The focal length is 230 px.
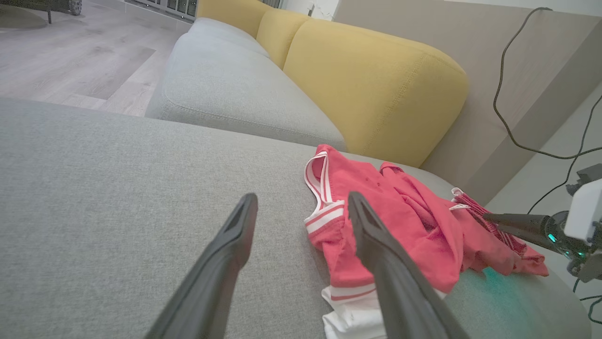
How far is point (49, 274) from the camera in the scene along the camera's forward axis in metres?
0.14

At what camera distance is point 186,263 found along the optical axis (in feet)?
0.59

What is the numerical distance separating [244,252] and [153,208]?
0.17 metres

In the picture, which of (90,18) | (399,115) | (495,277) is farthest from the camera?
(90,18)

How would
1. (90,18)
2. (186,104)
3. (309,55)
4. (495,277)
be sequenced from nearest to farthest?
(495,277) → (186,104) → (309,55) → (90,18)

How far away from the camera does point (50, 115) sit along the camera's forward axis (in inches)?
10.76

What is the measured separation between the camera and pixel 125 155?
0.827 feet

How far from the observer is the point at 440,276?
21.6 centimetres

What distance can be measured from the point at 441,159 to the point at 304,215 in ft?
2.44

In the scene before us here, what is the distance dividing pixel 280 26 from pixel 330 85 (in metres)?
1.12

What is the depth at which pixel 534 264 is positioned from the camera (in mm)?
365

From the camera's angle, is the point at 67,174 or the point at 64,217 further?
the point at 67,174

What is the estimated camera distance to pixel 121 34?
193.7cm

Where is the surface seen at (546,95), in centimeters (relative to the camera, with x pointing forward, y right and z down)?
(59.6, 67.9, -23.2)

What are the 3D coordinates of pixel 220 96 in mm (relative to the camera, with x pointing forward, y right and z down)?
(576, -202, -210)

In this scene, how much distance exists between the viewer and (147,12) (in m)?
2.82

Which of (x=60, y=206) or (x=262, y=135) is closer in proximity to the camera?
(x=60, y=206)

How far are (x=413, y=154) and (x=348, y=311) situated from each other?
74.2 centimetres

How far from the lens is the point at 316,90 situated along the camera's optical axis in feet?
3.50

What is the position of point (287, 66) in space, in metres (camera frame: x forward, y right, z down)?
(1.464, -0.086, -0.724)

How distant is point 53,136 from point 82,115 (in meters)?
0.07

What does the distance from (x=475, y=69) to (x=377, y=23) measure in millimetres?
714

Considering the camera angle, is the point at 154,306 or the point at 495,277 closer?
the point at 154,306
